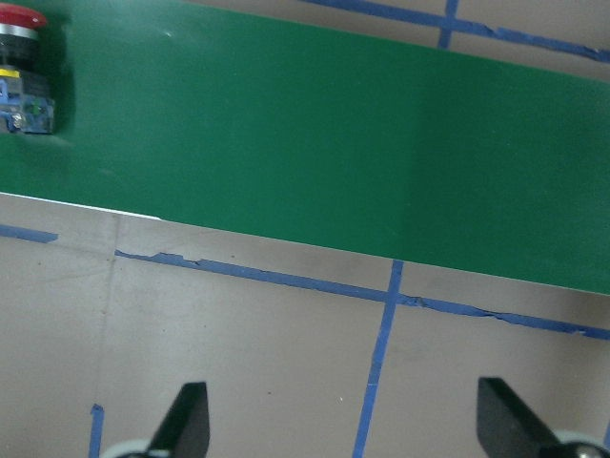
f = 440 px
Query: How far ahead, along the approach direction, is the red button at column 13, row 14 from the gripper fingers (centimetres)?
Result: About 15.0 cm.
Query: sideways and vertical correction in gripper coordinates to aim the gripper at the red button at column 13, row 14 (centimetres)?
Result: Left: 20.6 cm, up: 18.4 cm.
